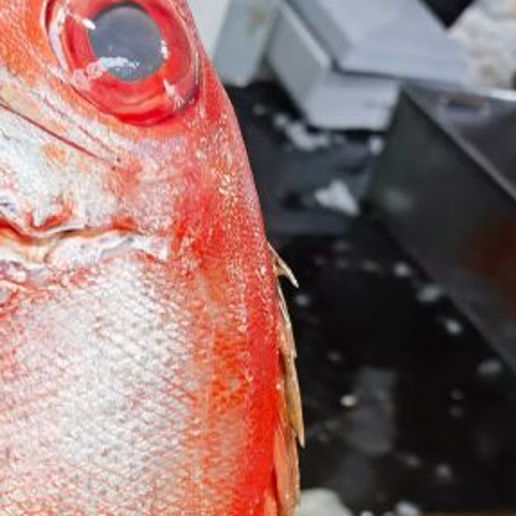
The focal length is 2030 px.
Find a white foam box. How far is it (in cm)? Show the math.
Pixel: (326, 81)
Endpoints: (270, 35), (385, 128)
Size in pixels = √((385 - 270)² + (128 - 35)²) = 148 px
Physical size ≈ 21.2 cm
Distance = focal length · physical size / size in pixels = 2030 · 21.2 / 148 = 290.8 cm
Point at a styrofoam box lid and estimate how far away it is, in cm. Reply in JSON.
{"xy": [369, 15], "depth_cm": 286.8}
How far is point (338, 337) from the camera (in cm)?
252.1
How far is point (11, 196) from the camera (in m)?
1.271
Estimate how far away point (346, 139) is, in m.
2.905
